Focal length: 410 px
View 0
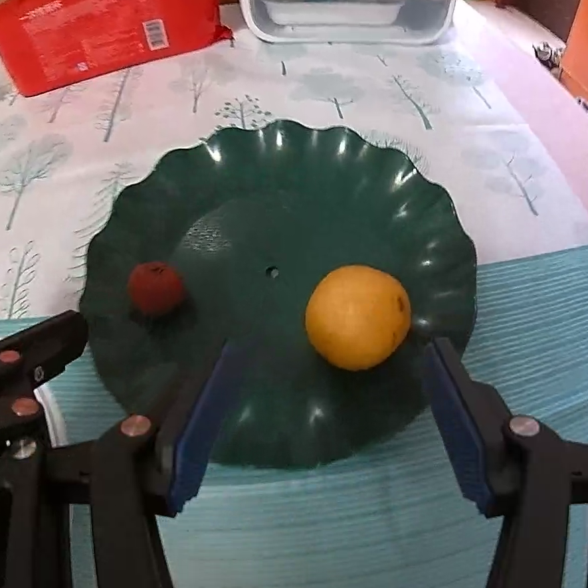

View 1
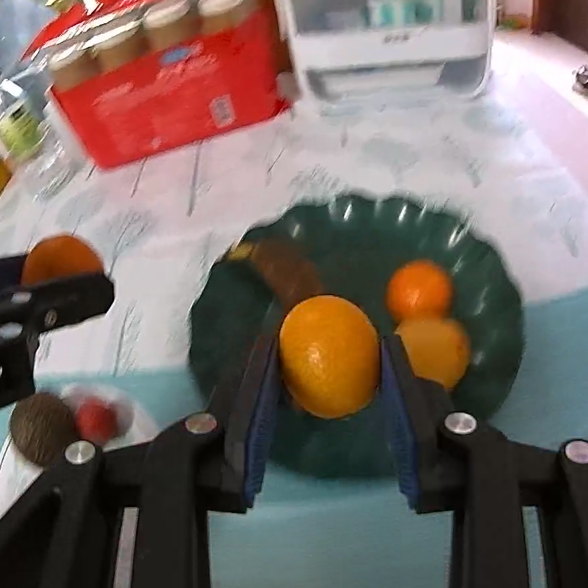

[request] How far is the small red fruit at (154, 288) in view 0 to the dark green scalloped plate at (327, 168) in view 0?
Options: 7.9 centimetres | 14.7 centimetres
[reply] 14.7 centimetres
